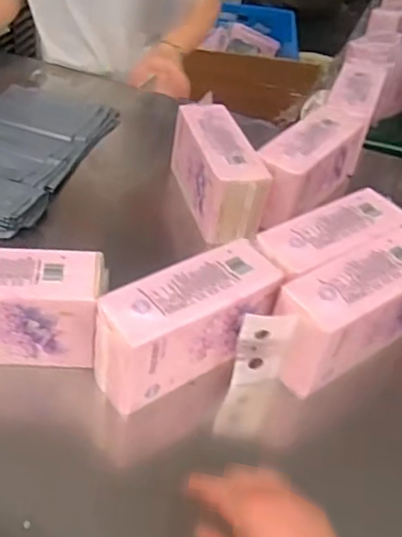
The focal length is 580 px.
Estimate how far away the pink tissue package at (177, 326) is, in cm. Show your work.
Opposite edges: (94, 372), (282, 270)
Physical size ≈ 26.7 cm
Apparent size = √((282 − 94)² + (372 − 270)²) = 214 px
Distance from the camera = focal length × physical size ÷ apparent size = 580 × 26.7 ÷ 214 = 72.4 cm
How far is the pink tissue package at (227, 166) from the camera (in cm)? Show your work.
Opposite edges: (184, 104), (248, 236)
Physical size ≈ 25.3 cm
Apparent size = √((248 − 184)² + (236 − 104)²) = 147 px
Distance from the camera = focal length × physical size ÷ apparent size = 580 × 25.3 ÷ 147 = 99.8 cm
